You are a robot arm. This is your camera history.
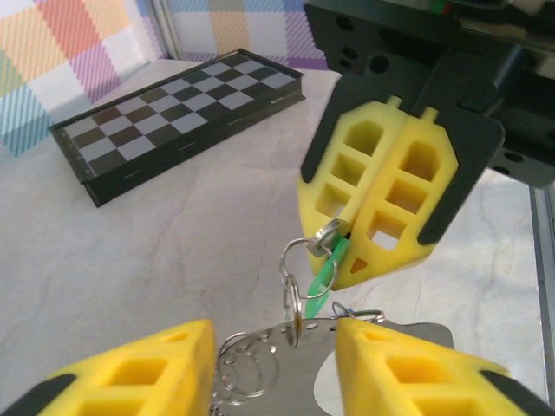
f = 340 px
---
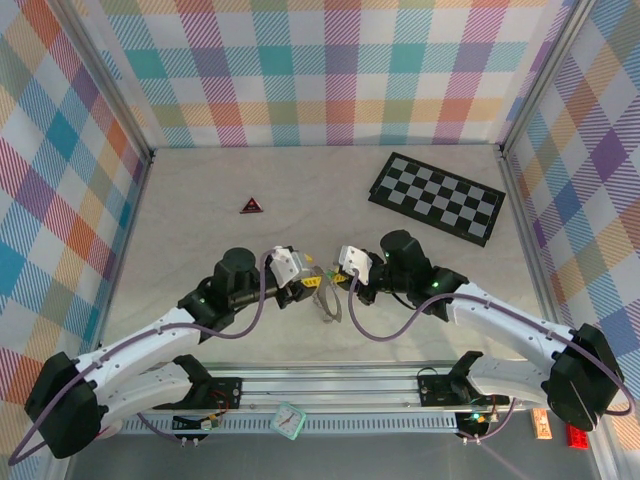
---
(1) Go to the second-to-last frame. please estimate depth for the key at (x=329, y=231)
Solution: The depth is 11.4cm.
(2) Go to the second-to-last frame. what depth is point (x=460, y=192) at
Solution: Looks like 9.8cm.
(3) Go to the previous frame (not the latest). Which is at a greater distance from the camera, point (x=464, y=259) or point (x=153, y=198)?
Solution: I'd go with point (x=153, y=198).
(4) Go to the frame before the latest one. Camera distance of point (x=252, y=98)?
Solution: 49.7cm or so.
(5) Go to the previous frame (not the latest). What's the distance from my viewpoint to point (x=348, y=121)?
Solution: Estimated at 11.4cm.
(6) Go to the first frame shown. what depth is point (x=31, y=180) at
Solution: 48.9cm from the camera.
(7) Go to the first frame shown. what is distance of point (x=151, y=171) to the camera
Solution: Point (x=151, y=171) sits about 44.9cm away.
